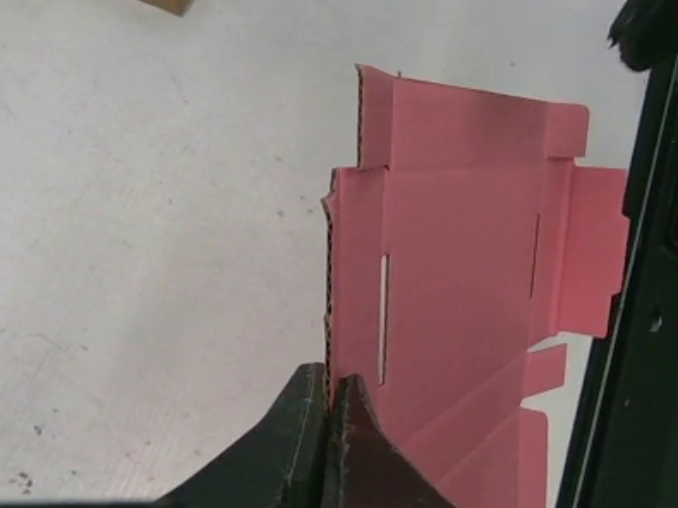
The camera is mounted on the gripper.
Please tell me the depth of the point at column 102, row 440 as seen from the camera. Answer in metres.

0.336 meters

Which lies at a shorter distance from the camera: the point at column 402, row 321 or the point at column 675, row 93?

the point at column 402, row 321

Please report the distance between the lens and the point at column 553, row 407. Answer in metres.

0.386 meters

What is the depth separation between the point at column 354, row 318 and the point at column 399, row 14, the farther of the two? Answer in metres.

0.332 meters

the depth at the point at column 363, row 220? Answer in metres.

0.159 meters

